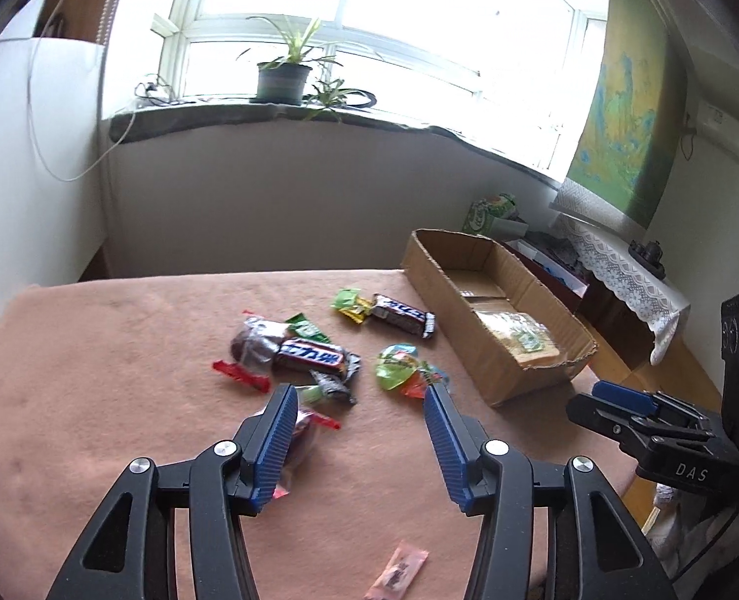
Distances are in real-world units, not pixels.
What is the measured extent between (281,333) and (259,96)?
0.68m

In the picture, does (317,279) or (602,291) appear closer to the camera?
(317,279)

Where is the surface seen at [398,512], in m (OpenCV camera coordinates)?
(0.022, 0.149, 0.175)

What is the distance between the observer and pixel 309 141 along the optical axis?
25.95 inches

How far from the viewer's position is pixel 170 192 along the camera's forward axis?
0.59m

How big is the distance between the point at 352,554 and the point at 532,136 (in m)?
2.39

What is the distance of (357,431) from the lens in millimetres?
226

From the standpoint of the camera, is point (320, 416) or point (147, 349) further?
point (147, 349)

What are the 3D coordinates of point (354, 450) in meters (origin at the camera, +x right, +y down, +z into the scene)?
(-0.011, 0.114, 0.212)

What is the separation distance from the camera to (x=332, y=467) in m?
0.20

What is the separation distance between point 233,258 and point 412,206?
542 mm

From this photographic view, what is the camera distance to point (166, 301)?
0.28 meters

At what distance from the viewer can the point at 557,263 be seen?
0.90 metres

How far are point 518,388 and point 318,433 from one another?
0.19 meters

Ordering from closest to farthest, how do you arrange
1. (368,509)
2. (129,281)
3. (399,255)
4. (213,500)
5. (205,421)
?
(213,500)
(368,509)
(205,421)
(129,281)
(399,255)

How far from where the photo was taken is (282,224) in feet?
2.53

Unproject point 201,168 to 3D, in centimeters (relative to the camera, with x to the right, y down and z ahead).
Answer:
(-39.4, -31.8, 59.3)

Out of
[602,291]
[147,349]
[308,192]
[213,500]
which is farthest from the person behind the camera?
[602,291]

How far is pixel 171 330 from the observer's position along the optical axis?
256mm

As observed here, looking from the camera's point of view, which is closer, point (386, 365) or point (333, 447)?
point (333, 447)

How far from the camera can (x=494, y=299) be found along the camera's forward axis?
17.15 inches

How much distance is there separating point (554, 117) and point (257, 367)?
2.42 metres

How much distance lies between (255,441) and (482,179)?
102.4cm
